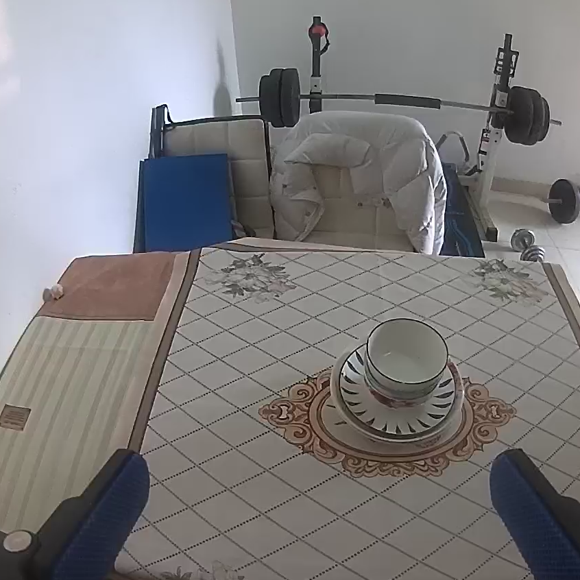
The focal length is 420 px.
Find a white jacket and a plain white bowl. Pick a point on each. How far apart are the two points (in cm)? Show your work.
White jacket: pixel (388, 152), depth ≈ 124.4 cm
Plain white bowl: pixel (407, 353), depth ≈ 57.4 cm
Gap in the image plane ≈ 60.9 cm
Depth gap = 124.4 − 57.4 = 67.0 cm
Total distance = √(gap in the image plane² + depth gap²) = √(60.9² + 67.0²) = 90.5 cm
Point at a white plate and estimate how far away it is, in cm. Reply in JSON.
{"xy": [384, 421], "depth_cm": 60.1}
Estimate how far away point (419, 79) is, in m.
2.097
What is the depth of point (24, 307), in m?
0.767
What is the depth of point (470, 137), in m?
2.228
